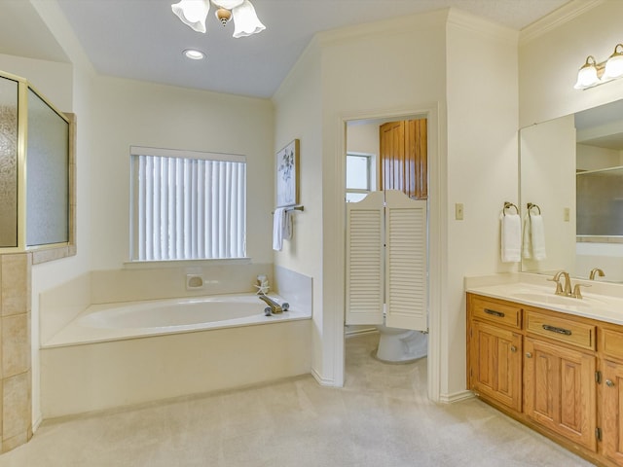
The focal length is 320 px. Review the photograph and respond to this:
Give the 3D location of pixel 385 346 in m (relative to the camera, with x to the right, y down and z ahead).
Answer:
(0.68, 1.04, 2.90)

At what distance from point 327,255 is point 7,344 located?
6.26ft

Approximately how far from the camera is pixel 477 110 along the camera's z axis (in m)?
2.24

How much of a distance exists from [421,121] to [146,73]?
8.89ft

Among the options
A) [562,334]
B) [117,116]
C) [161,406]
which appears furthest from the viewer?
[117,116]

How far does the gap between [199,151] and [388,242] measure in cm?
219

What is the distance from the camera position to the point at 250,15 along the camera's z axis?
1.49 metres

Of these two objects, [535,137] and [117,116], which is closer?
[535,137]

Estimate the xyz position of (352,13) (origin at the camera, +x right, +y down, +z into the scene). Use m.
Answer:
(0.27, -1.45, 2.07)

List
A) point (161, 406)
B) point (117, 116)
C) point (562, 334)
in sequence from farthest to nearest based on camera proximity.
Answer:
point (117, 116) → point (161, 406) → point (562, 334)

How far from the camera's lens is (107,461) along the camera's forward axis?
5.29 feet

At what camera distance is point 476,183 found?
223 centimetres

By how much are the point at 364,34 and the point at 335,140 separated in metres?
0.77

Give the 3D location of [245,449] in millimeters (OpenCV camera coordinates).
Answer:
(-353, 1164, 1695)

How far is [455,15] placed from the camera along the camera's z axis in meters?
2.08

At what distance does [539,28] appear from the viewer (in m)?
2.22

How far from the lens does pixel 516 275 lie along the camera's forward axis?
7.82ft

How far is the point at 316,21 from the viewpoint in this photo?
7.05 feet

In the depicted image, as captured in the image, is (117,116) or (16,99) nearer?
(16,99)

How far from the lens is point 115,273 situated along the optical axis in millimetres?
3041

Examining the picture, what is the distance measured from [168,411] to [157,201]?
1.98 meters

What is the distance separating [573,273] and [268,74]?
2.89 metres
